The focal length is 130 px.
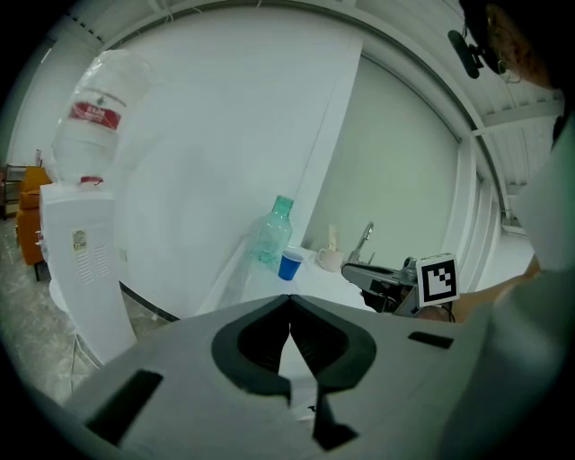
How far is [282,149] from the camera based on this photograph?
0.55 meters

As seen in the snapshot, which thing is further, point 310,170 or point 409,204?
point 409,204

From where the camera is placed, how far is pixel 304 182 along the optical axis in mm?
577

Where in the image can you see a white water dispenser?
(82, 261)

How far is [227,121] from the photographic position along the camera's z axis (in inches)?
19.90

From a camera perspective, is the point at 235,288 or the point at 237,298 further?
the point at 235,288

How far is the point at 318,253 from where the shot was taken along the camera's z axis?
57.6 centimetres

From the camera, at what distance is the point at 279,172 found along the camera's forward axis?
1.848 feet

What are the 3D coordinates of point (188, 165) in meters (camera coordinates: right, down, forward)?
(-0.474, -0.302, 0.526)

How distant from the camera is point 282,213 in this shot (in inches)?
18.12

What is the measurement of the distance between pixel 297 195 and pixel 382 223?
0.65 meters

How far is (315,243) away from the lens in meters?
0.80

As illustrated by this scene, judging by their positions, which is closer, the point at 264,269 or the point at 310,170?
the point at 264,269

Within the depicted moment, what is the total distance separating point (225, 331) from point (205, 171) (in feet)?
2.21

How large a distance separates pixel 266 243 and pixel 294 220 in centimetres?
20.3

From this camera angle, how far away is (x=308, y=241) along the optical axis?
790mm

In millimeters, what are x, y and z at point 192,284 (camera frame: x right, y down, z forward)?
(-522, 304, 625)

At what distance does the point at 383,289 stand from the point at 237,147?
688mm
